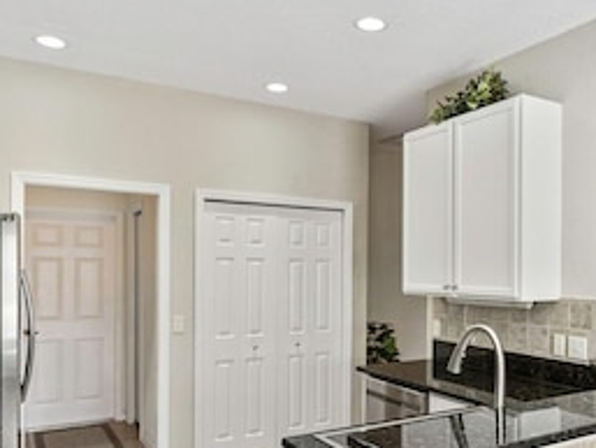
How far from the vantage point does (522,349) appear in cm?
317

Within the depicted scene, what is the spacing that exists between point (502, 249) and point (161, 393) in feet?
8.64

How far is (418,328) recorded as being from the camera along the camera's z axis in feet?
18.7

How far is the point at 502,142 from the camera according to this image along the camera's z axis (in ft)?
9.84

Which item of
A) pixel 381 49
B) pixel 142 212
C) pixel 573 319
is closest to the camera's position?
pixel 573 319

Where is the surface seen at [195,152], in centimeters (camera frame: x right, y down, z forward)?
(-66, -47, 456)

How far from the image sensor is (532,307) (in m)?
3.11

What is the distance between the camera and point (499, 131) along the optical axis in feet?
9.91

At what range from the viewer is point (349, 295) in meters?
4.99

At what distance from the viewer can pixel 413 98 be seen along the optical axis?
4.37 metres

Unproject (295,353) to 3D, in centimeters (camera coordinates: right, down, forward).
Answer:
(1, 103, 480)

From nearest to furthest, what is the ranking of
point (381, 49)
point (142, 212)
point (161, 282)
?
point (381, 49) → point (161, 282) → point (142, 212)

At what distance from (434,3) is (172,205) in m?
2.36

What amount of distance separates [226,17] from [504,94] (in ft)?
4.79

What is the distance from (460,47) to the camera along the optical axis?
334cm

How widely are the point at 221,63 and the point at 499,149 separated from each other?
1.78 m

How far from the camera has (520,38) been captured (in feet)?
10.3

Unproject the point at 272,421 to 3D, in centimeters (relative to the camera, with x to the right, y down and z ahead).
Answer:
(-17, 153, 470)

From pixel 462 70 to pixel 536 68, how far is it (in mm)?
590

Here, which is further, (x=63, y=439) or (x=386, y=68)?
(x=63, y=439)

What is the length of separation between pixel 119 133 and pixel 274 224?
1219 mm

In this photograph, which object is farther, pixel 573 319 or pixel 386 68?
pixel 386 68

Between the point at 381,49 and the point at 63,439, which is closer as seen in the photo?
the point at 381,49
